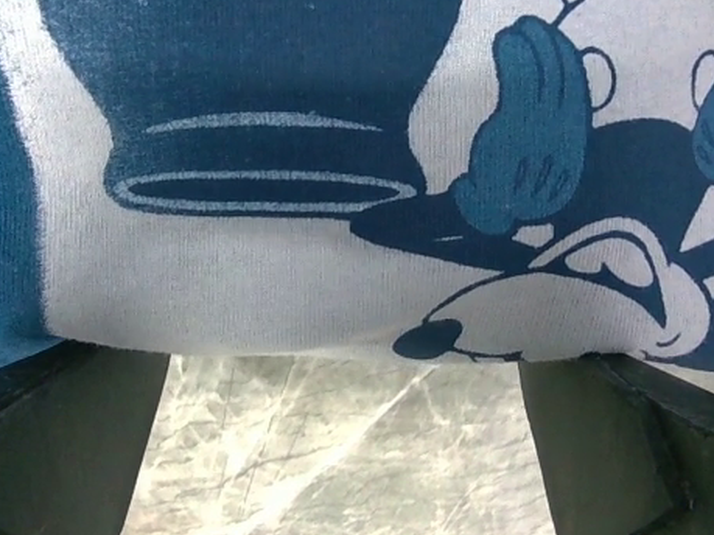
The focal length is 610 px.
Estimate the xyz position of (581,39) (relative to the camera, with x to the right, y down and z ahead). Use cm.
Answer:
(3.5, -3.5, 9.3)

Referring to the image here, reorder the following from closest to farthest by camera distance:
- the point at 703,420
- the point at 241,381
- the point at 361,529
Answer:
the point at 703,420 < the point at 241,381 < the point at 361,529

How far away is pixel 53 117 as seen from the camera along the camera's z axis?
0.290ft

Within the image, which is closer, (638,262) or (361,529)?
(638,262)

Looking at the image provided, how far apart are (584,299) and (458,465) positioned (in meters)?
0.102

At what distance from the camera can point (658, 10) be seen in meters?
0.091

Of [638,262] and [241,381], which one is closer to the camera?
[638,262]

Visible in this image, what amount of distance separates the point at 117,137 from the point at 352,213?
1.48 inches

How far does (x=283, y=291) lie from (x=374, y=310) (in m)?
0.016

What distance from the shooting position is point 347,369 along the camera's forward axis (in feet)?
0.545

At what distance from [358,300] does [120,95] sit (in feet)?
0.161

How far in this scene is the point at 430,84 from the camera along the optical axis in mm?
94

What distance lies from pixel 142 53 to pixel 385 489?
0.156 meters

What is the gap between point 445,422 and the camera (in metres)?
0.180

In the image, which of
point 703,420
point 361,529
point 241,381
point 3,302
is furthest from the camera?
point 361,529

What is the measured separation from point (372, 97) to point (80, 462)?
3.09 inches

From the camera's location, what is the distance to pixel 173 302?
102mm

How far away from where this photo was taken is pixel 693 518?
0.070m

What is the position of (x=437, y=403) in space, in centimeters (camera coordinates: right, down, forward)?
(2.3, 3.8, 17.5)

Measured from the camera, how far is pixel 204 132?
0.300 ft

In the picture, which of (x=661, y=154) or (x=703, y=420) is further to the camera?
(x=661, y=154)

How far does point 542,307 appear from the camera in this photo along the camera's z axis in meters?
0.108

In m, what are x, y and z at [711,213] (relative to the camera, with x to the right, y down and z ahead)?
(0.062, -0.009, 0.105)
